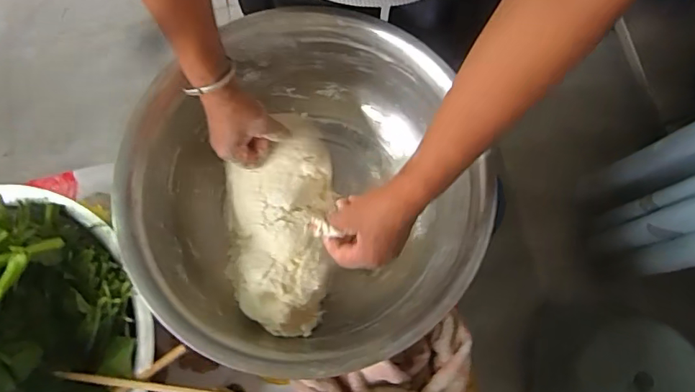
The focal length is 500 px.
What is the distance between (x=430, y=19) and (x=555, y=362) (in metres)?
0.828

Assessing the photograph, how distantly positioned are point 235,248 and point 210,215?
55 mm

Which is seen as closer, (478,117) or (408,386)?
(478,117)

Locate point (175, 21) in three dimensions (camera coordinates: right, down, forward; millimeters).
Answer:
(-152, -154, 445)

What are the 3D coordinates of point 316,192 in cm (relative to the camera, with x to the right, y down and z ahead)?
(-3.8, -0.5, 62.2)

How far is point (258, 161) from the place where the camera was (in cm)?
59.0

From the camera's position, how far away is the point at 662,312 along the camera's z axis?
129.9cm

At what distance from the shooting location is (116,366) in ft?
1.736

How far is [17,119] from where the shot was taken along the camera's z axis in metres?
1.346

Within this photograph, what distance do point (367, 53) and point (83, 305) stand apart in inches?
16.66

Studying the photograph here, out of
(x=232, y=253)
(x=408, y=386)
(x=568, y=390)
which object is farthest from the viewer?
(x=568, y=390)

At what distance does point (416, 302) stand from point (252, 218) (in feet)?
0.703

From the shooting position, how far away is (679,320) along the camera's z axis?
124.5 centimetres

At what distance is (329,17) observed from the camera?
0.580m

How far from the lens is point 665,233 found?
2.994 feet

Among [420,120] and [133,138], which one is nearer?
[133,138]

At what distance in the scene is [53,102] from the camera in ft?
4.461

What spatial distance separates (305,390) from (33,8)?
1.444 m

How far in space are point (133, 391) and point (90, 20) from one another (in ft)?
4.156

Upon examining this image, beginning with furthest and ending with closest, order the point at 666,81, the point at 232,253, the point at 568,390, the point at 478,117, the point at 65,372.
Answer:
the point at 666,81, the point at 568,390, the point at 232,253, the point at 65,372, the point at 478,117

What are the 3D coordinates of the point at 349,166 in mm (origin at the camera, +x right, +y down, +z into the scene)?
(2, -41, 683)

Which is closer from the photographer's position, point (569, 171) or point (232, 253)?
point (232, 253)

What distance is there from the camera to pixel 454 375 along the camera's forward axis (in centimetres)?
58.2
